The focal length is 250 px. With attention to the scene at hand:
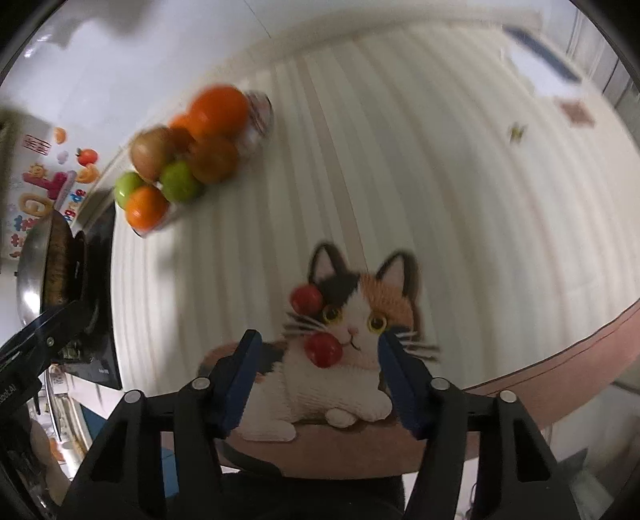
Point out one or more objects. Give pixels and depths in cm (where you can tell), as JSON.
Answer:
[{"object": "clear glass bowl", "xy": [260, 107]}, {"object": "steel wok", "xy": [36, 248]}, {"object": "cat-shaped mat", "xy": [320, 393], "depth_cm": 20.5}]

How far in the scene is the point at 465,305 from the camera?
0.575 feet

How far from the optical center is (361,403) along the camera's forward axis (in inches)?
7.57

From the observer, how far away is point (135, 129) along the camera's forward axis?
32.7 centimetres

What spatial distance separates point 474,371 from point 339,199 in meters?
0.196

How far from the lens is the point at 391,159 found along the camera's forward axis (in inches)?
8.26

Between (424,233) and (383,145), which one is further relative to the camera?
(383,145)

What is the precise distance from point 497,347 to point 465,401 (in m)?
0.146

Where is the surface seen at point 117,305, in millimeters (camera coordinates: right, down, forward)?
(-370, 61, 343)

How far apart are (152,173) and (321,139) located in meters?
0.209

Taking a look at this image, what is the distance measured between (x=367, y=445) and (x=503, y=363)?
5.59 inches

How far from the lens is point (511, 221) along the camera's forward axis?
16.7 centimetres

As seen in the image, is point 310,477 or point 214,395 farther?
point 310,477

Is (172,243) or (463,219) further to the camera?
(172,243)

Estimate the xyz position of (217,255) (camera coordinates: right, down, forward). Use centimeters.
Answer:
(-11.4, -1.8, 26.3)

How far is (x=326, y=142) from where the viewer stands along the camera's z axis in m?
0.235

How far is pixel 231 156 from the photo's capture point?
0.226 metres

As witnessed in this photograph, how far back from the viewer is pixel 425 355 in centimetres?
18.2
